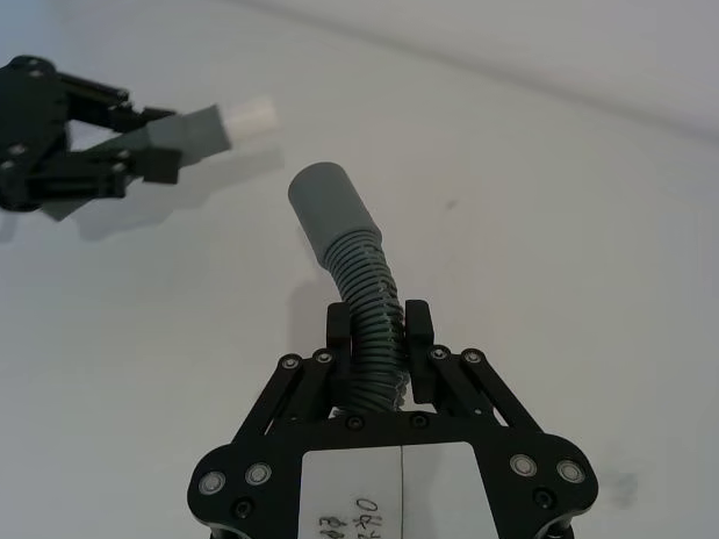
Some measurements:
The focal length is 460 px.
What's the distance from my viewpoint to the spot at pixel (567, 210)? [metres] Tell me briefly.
0.242 m from the camera.
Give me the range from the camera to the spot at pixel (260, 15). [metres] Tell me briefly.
0.356 m or so.
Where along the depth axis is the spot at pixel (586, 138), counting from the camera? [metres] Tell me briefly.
Approximately 0.270 m.
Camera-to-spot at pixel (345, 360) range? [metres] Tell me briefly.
Around 0.153 m.
